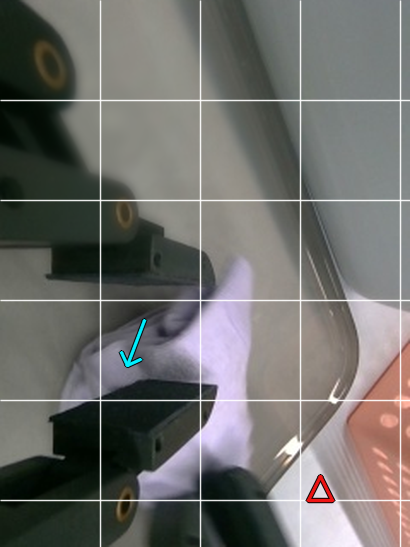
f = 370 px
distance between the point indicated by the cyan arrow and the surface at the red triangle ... 183mm
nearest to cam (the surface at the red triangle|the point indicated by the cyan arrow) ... the point indicated by the cyan arrow
